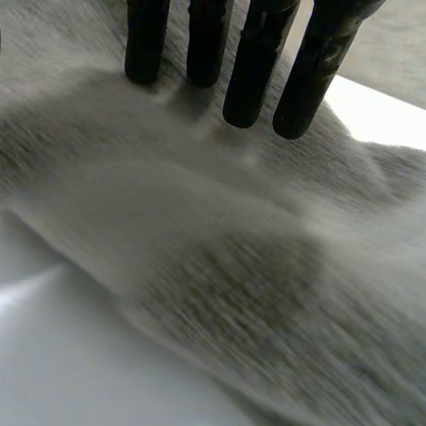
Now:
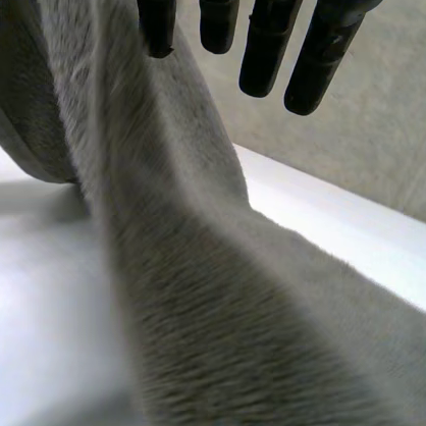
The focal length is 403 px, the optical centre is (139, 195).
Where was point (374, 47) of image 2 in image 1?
out of view
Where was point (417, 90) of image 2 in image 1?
out of view
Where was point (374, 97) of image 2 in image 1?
out of view
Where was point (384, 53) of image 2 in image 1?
out of view
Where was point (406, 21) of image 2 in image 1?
out of view
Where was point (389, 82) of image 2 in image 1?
out of view
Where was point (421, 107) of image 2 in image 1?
out of view
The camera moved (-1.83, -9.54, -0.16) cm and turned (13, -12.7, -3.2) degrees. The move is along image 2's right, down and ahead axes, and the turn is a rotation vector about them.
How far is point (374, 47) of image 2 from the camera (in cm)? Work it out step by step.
Same point in image 1: out of view, so can't triangulate
Depth by eye ≈ 61.7 cm
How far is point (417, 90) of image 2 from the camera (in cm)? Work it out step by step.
Same point in image 1: out of view, so can't triangulate
Depth by eye ≈ 58.5 cm
